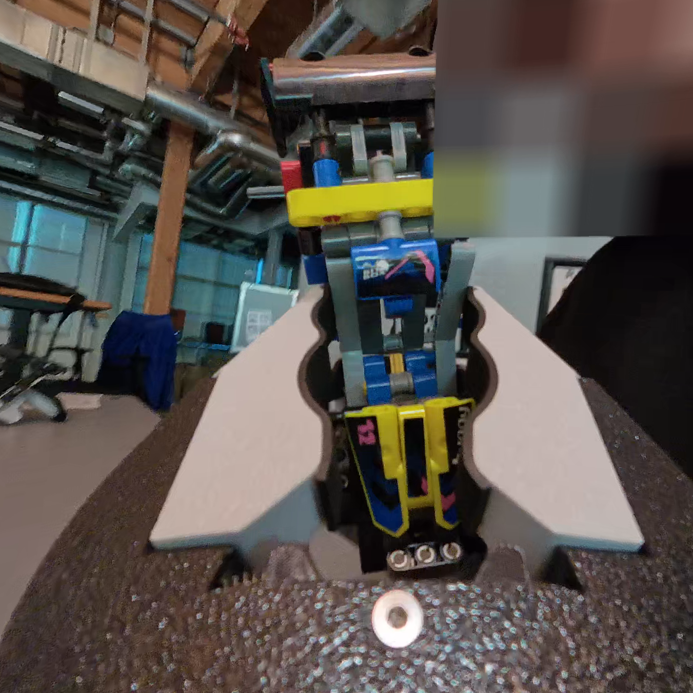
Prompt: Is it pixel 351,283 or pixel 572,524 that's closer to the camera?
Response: pixel 572,524

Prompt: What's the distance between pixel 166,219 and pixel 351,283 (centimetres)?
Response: 408.8 cm

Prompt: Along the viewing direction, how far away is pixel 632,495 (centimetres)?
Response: 6.4 cm

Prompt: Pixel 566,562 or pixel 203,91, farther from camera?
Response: pixel 203,91

